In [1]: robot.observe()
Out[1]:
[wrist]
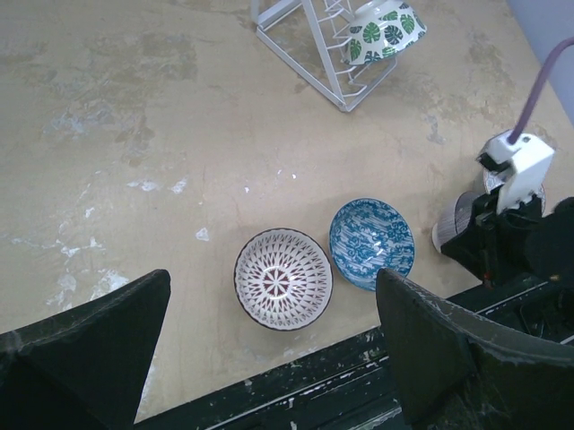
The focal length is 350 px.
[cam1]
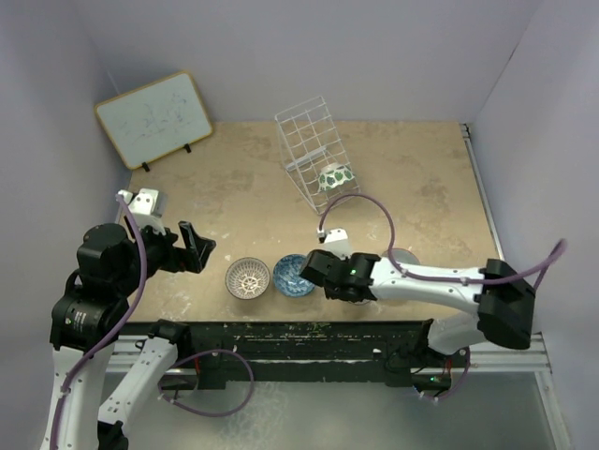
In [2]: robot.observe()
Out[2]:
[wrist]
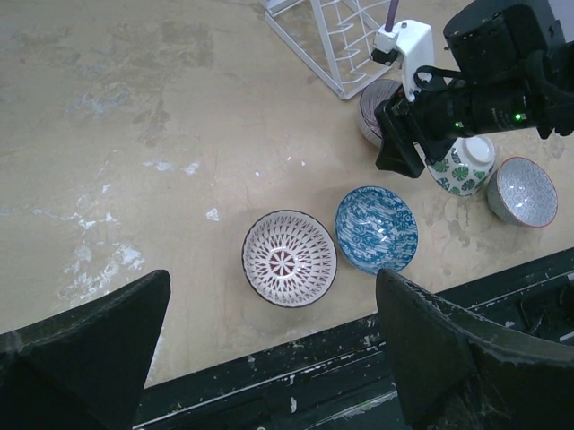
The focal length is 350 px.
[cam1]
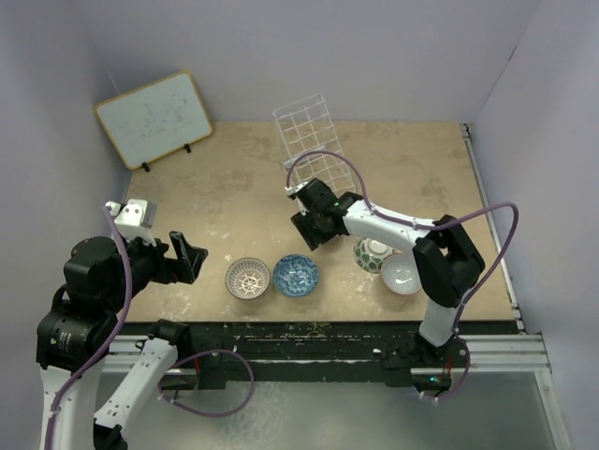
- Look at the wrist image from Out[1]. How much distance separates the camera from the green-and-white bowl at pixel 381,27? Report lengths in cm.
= 45.2
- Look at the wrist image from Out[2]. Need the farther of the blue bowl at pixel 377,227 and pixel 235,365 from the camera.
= blue bowl at pixel 377,227
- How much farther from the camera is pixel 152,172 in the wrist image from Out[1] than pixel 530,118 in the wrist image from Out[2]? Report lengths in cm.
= 13.9
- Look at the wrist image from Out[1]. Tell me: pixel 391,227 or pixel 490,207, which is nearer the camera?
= pixel 490,207
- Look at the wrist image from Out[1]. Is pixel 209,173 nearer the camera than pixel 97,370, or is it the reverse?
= pixel 97,370
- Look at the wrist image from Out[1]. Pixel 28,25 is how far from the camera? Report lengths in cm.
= 45.2
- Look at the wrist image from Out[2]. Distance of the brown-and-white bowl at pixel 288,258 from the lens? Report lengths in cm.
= 44.9
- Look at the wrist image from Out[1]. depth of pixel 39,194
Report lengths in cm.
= 39.8
